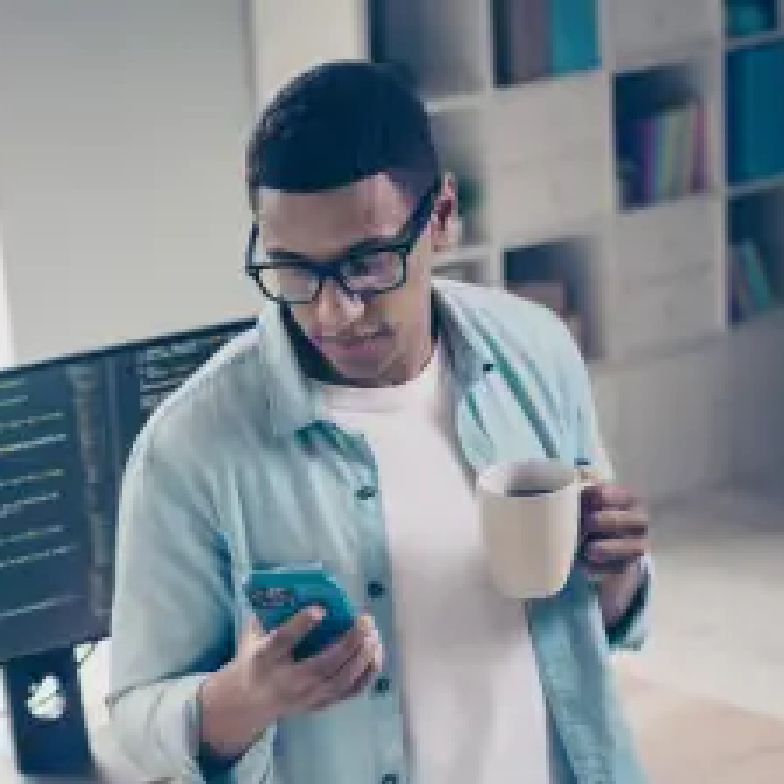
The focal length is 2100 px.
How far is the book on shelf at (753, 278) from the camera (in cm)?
528.9
